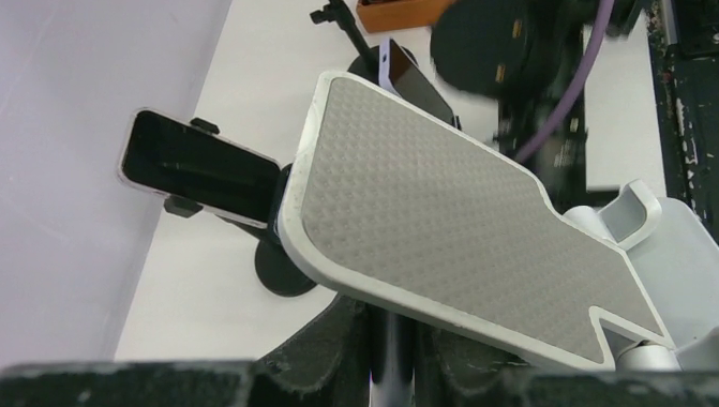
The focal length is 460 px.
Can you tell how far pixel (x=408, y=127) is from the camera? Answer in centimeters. 10.8cm.
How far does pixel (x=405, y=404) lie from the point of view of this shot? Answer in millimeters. 100mm.
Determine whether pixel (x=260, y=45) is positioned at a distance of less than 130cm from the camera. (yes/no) Yes.
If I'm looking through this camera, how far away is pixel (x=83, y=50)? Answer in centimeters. 67.1cm.
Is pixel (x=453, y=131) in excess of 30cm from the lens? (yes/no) No.
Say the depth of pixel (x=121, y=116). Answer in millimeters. 719mm.
